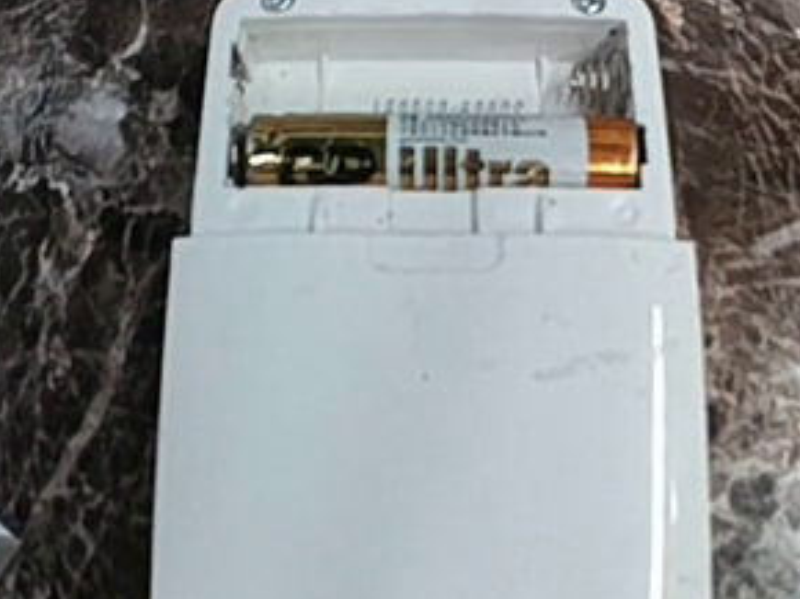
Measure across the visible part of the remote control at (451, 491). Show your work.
True size ≈ 5.3 cm
Endpoints: (155, 491), (707, 491)
Apparent size = 707 - 155 = 552 px
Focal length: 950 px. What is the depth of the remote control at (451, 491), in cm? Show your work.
Distance = focal length * true size / apparent size = 950 * 5.3 / 552 = 9.1 cm
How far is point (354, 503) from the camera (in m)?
0.09
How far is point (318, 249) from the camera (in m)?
0.09
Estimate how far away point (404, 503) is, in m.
0.09
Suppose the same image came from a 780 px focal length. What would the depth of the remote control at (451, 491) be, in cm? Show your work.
Distance = focal length * true size / apparent size = 780 * 5.3 / 552 = 7.5 cm
